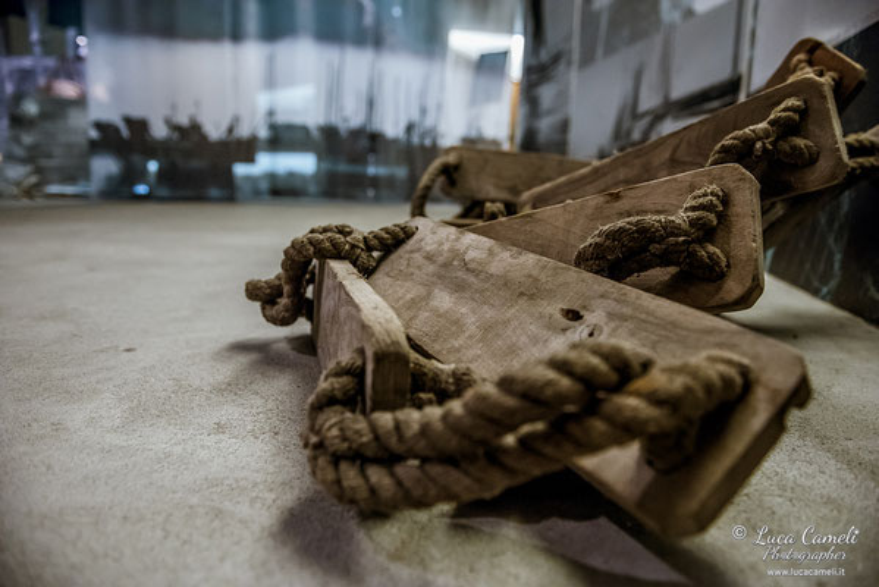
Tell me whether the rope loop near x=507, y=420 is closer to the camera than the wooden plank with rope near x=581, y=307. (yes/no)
yes
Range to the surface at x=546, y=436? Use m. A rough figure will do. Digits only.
0.36
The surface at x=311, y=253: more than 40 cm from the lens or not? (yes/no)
yes
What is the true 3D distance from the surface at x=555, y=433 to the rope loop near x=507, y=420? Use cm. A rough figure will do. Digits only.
3
